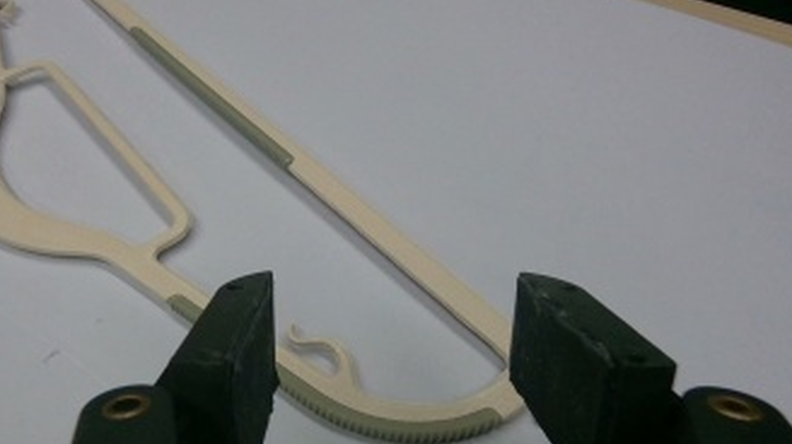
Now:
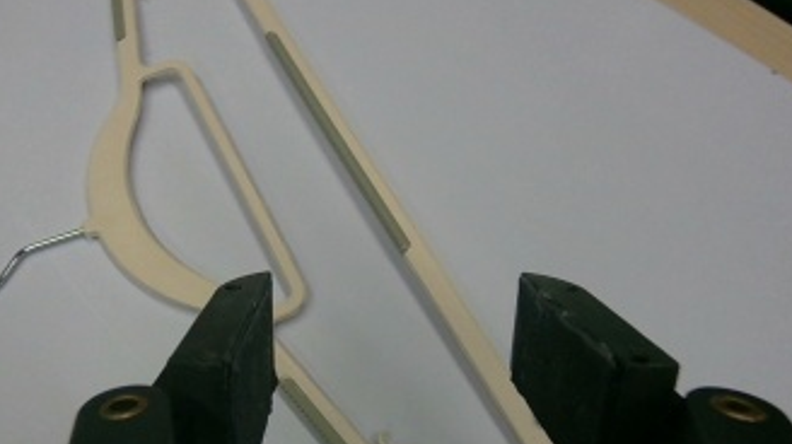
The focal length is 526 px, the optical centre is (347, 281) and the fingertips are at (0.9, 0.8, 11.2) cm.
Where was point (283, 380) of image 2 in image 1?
[172, 297]
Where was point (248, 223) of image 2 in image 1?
[126, 177]
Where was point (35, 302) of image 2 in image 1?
out of view
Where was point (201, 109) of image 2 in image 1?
[68, 94]
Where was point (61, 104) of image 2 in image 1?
out of view
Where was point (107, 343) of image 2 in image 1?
out of view
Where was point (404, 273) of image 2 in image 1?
[287, 183]
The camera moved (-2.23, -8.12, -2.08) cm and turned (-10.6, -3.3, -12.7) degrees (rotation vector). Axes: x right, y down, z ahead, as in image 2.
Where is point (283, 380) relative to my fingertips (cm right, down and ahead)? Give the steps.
In image 1: (172, 297)
Lens distortion: small
Without the rotation = (172, 297) rotated by (10.6, 3.3, 12.7) degrees = (214, 165)
Disparity in y = 165 - 380 = -215 px
Pixels from centre = 165 - 281 = -116 px
Depth = (focal length · move down - pixels from centre · move ahead) / disparity = (526 · (-8.12) - (-116) · (-2.08)) / (-215) = (-4271.12 - 241.28) / (-215) = -4512.4 / (-215) = 21.0 cm
Right of the camera = (x - centre x) · depth / focal length = (283 - 347) · 21.0 / 526 = -2.6 cm
Down from the camera = (y - centre y) · depth / focal length = (380 - 281) · 21.0 / 526 = 4.0 cm
From the fingertips = (right, down, depth) - fingertips = (-2.6, 4.0, 21.0) - (0.9, 0.8, 11.2) = (-3.5, 3.2, 9.8) cm
If I closed now, would that point be between the fingertips? no
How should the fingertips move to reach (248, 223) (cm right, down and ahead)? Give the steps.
In image 1: (126, 177)
Lens distortion: small
Without the rotation = (126, 177) rotated by (10.6, 3.3, 12.7) degrees = (188, 29)
Disparity in y = 29 - 223 = -194 px
Pixels from centre = 29 - 281 = -252 px
Depth = (focal length · move down - pixels from centre · move ahead) / disparity = (526 · (-8.12) - (-252) · (-2.08)) / (-194) = (-4271.12 - 524.16) / (-194) = -4795.28 / (-194) = 24.7 cm
Right of the camera = (x - centre x) · depth / focal length = (248 - 347) · 24.7 / 526 = -4.6 cm
Down from the camera = (y - centre y) · depth / focal length = (223 - 281) · 24.7 / 526 = -2.7 cm
From the fingertips = (right, down, depth) - fingertips = (-4.6, -2.7, 24.7) - (0.9, 0.8, 11.2) = (-5.5, -3.5, 13.5) cm
If I closed now, would that point be between the fingertips? no
